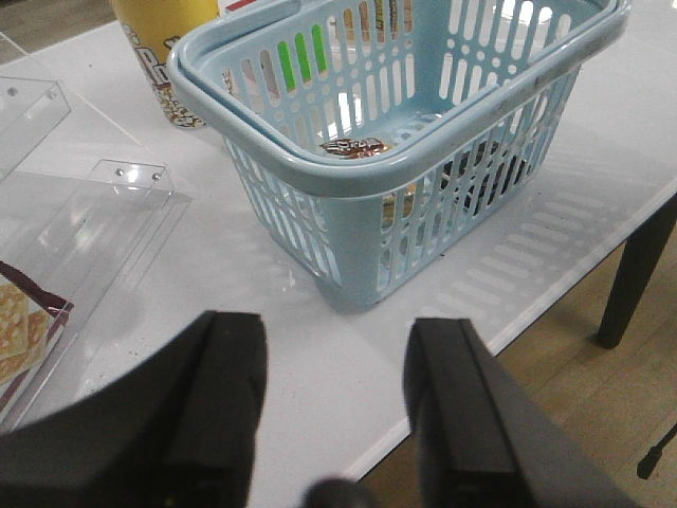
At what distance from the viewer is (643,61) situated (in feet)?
2.12

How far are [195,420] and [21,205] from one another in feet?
1.94

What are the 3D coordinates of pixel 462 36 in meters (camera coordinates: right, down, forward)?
(0.124, -0.194, 0.523)

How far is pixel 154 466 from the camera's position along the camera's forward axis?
0.07 m

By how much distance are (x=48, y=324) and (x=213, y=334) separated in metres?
0.39

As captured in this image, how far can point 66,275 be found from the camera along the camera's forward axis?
496mm

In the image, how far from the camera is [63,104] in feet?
1.66

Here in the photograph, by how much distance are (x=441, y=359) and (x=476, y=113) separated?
0.24 m

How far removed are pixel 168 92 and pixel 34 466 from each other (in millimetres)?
587

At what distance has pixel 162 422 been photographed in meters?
0.08

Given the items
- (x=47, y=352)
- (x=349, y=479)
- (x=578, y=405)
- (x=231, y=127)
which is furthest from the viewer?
(x=578, y=405)

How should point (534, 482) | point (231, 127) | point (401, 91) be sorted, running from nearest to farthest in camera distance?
1. point (534, 482)
2. point (231, 127)
3. point (401, 91)

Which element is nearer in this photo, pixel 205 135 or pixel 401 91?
pixel 401 91

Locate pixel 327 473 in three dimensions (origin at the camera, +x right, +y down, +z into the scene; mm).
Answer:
(-8, 166, 357)

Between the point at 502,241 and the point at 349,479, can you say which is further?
the point at 502,241

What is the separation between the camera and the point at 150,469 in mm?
73

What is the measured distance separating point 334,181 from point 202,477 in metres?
0.22

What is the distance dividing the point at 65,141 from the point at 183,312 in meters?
0.33

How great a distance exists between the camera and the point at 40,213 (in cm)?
55.9

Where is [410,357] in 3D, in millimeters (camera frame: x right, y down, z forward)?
(15, 26, 108)

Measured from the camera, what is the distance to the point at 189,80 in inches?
14.33

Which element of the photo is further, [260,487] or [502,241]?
[502,241]

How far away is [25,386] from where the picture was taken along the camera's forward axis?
1.339 ft
